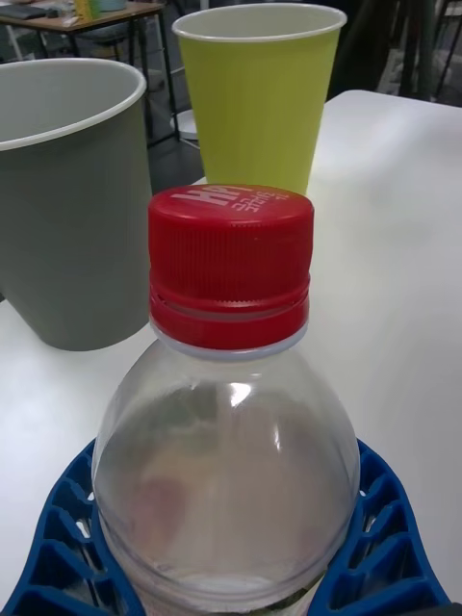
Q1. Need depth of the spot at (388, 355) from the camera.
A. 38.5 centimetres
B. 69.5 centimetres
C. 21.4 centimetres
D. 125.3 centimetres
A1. A. 38.5 centimetres

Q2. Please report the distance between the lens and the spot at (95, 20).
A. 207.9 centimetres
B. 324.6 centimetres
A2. A. 207.9 centimetres

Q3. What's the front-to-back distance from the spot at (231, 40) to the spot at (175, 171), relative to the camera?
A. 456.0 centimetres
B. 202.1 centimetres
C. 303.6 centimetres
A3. B. 202.1 centimetres

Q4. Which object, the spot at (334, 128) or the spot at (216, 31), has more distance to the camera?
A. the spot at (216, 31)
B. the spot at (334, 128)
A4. B. the spot at (334, 128)

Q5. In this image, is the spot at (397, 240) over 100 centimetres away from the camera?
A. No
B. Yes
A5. A. No

